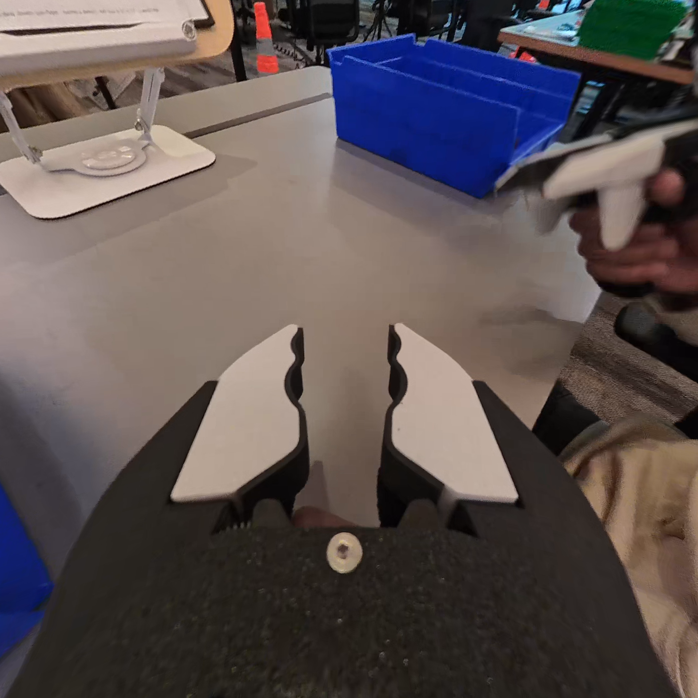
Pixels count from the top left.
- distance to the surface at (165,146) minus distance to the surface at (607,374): -71.4 cm
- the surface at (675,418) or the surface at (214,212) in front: The surface at (214,212)
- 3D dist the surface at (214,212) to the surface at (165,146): 18.6 cm
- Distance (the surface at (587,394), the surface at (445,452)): 133.3 cm
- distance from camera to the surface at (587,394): 108.0 cm
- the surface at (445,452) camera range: 7.0 cm
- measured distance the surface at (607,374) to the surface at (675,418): 23.7 cm
